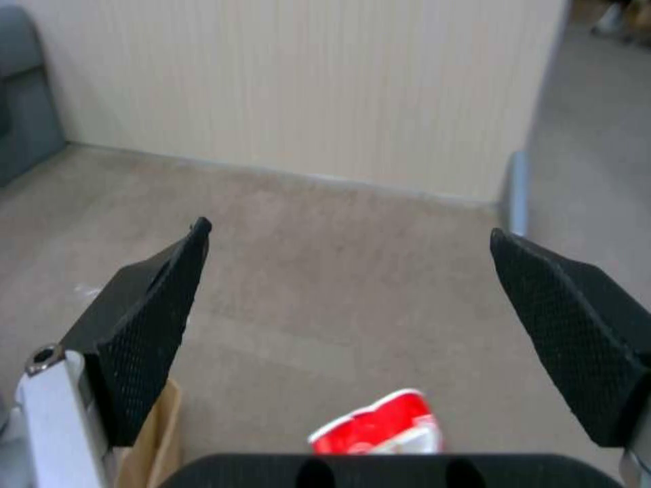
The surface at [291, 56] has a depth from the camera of 78.0 cm.
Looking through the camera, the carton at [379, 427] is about 42.1 cm away.
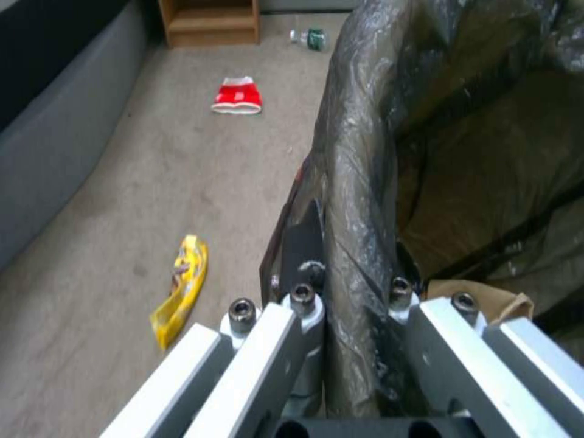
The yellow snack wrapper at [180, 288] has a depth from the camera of 58.9 cm.
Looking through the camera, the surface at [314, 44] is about 126.0 cm away.
